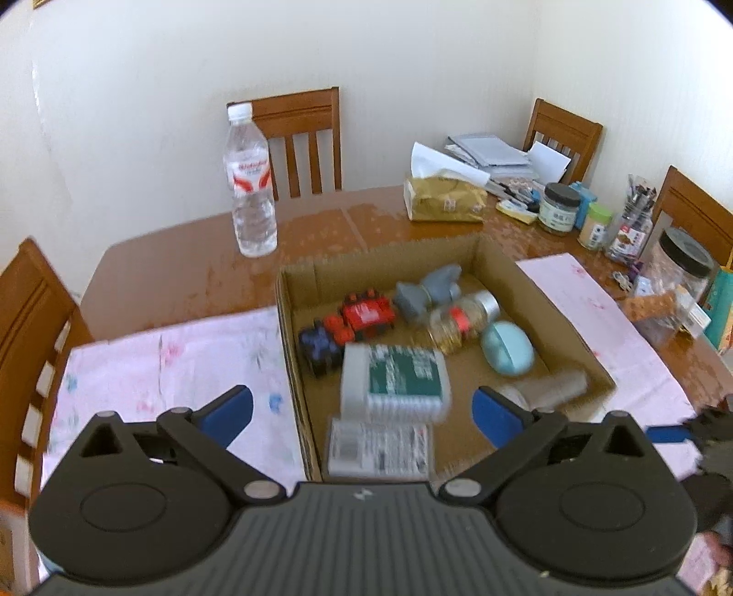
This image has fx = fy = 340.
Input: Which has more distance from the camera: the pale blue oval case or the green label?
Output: As for the green label and the pale blue oval case, the farther away is the pale blue oval case.
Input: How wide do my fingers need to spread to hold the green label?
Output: A gripper closing on the green label needs an opening of about 5.4 cm.
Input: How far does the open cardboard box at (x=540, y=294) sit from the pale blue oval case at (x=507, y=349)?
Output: A straight line from the pale blue oval case to the open cardboard box would be 6.7 cm long.
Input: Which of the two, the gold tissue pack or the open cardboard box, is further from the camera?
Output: Of the gold tissue pack and the open cardboard box, the one with the larger depth is the gold tissue pack.
